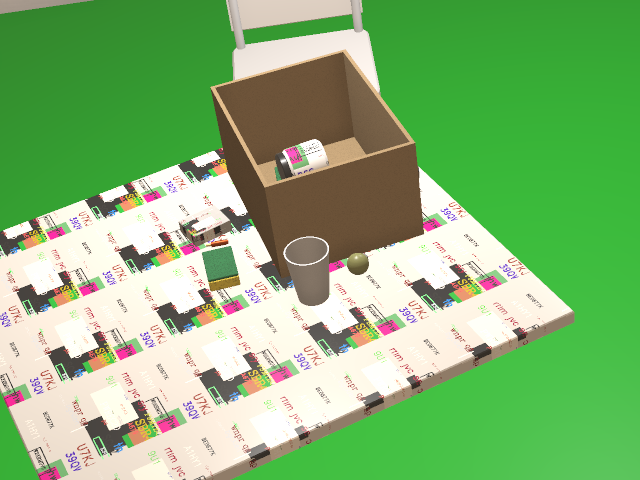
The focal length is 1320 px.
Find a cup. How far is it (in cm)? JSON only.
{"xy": [309, 269], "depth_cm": 242.2}
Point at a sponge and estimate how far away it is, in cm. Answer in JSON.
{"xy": [221, 268], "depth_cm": 256.6}
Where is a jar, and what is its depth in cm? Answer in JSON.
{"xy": [301, 159], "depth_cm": 268.4}
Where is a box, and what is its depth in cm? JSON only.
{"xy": [205, 225], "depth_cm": 268.9}
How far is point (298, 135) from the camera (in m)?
2.870
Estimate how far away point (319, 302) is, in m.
2.488
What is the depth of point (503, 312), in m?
2.411
